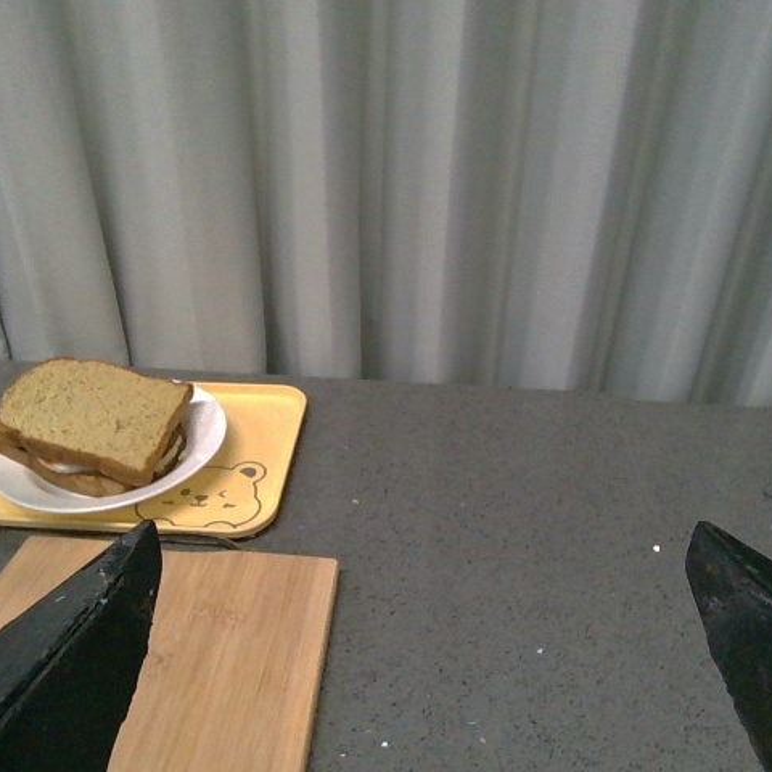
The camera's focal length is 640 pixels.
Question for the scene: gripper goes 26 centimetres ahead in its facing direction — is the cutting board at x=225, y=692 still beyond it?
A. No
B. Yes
A
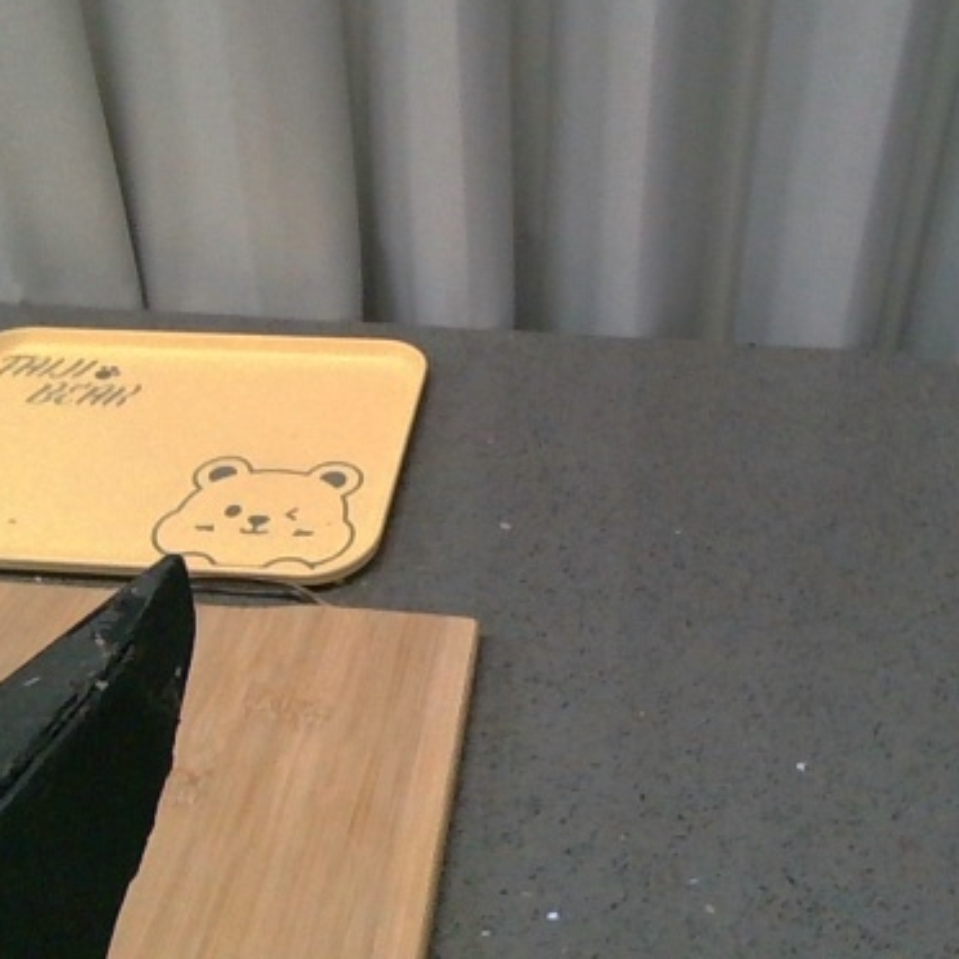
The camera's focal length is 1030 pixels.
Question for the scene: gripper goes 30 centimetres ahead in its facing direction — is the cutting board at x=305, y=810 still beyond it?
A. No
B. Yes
A
